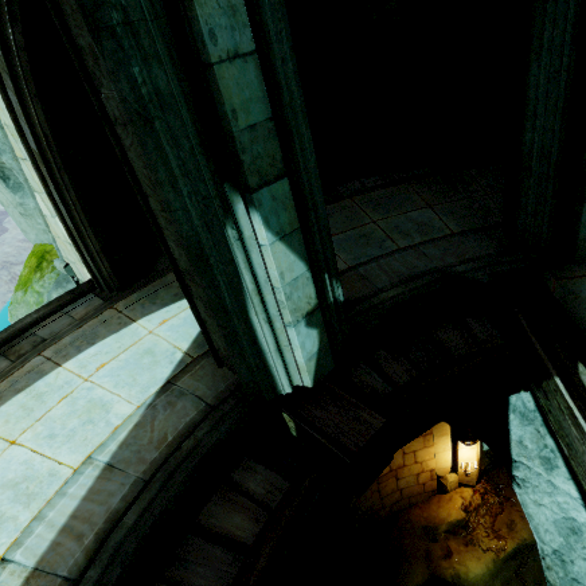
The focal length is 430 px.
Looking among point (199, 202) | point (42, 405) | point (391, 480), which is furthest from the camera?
point (391, 480)

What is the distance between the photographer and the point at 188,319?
5307 millimetres

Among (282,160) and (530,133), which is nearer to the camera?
(282,160)

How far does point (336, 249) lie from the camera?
5.86 metres

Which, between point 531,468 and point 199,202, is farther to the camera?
point 531,468

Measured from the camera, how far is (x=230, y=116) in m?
2.66

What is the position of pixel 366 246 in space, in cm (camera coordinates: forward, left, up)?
(574, -101, 63)

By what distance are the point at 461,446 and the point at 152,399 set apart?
29.5ft

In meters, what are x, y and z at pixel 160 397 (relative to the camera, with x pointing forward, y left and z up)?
(4.30, 1.27, -1.02)

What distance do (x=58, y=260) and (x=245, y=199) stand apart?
5.62 metres

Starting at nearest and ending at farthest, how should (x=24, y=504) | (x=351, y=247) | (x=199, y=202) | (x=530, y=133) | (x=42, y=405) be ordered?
(x=199, y=202) < (x=24, y=504) < (x=530, y=133) < (x=42, y=405) < (x=351, y=247)

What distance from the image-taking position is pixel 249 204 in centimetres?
301

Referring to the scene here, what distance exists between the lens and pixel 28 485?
12.5 feet

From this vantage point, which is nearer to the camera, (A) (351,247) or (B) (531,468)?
(B) (531,468)

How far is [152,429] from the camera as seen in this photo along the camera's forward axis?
157 inches

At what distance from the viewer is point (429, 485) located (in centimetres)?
1161

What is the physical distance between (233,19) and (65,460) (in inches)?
147

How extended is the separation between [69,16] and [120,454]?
10.7 ft

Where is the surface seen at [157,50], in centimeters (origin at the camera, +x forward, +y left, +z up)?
(245, 73, 133)

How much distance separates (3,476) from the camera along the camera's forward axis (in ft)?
13.0

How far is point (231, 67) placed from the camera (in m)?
2.58

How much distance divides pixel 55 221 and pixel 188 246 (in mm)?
4141

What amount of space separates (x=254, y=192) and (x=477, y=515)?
40.1ft
